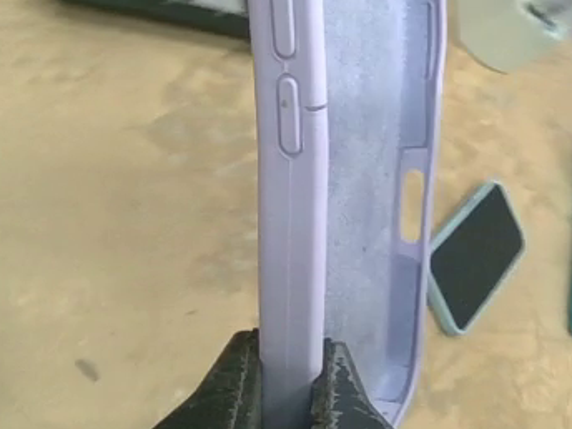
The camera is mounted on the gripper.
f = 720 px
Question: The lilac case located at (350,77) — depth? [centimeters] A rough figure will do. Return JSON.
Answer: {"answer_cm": 15}

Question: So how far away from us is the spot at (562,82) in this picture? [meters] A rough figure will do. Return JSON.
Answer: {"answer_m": 0.80}

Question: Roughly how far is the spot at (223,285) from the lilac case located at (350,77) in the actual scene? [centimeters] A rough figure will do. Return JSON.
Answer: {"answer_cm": 28}

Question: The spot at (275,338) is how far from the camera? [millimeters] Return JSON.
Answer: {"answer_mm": 118}

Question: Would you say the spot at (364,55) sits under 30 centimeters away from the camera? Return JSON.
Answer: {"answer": true}

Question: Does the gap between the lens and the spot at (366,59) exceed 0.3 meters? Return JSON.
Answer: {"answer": false}

